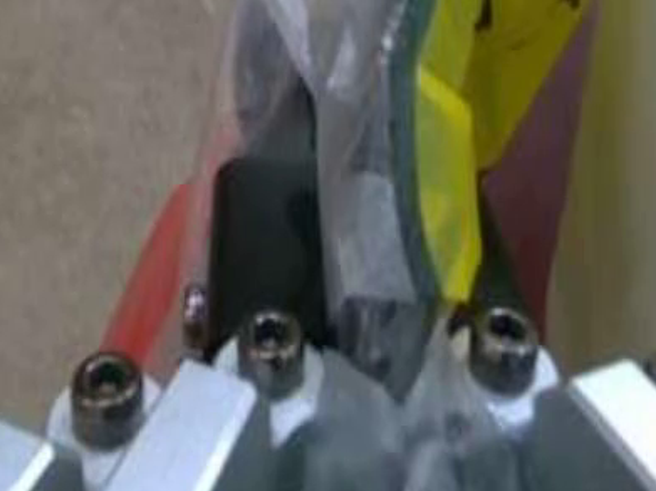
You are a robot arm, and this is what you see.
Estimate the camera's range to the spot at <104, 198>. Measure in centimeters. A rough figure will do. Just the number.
53
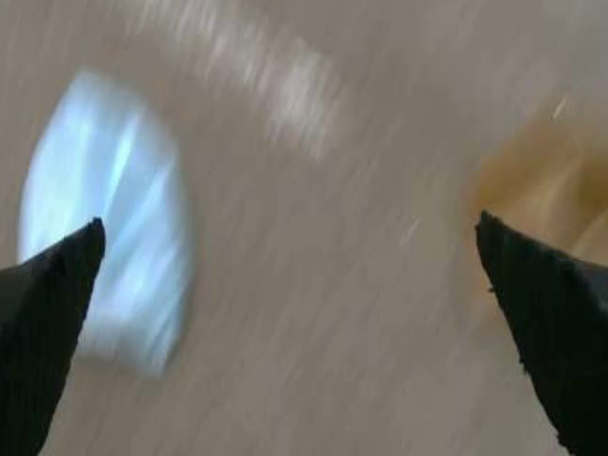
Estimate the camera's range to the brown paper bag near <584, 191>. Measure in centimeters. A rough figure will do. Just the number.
32
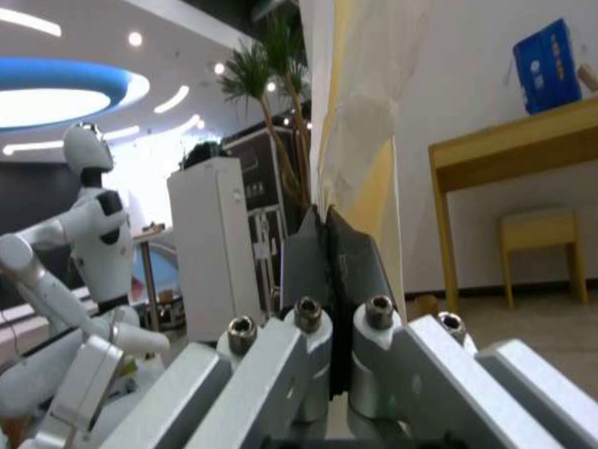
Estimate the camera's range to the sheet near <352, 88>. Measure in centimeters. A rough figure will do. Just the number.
14
